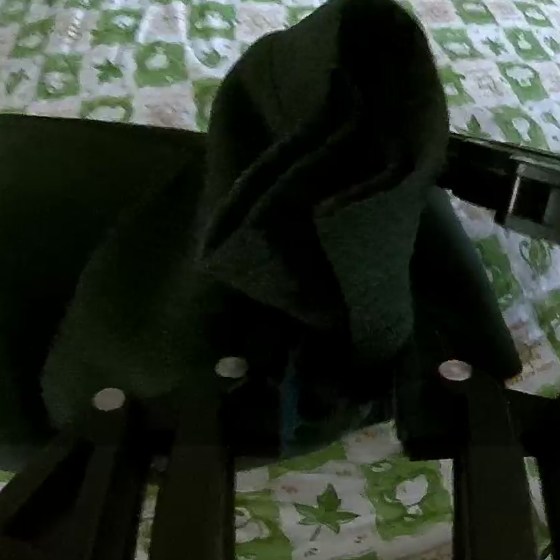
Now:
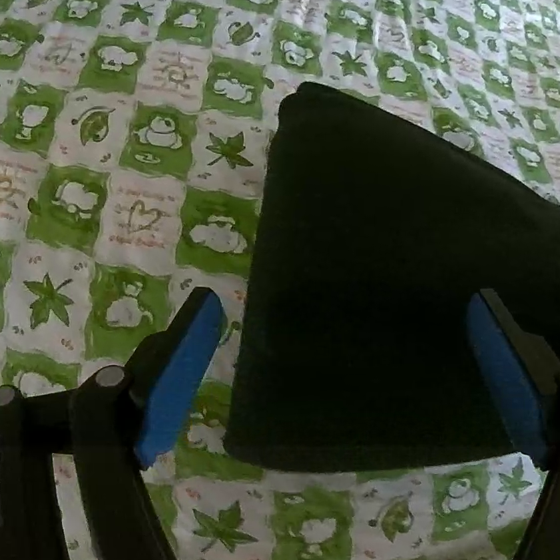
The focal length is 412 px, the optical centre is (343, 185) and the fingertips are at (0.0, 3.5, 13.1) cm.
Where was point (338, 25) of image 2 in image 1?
[104, 36]
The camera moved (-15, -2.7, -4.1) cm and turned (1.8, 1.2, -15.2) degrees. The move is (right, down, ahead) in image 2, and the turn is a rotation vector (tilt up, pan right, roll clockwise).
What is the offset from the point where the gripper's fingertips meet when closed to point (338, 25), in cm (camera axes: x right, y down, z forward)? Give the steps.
Same point in image 1: (104, 36)
Lens distortion: too large to triangulate
Estimated depth ≈ 30.3 cm
Right of the camera ≈ -0.4 cm
Down from the camera ≈ -12.4 cm
Offset = (right, down, depth) - fingertips = (-0.4, -12.4, 30.3) - (0.0, 3.5, 13.1) = (-0.4, -15.9, 17.2) cm
If I closed now, would that point be between the fingertips? no
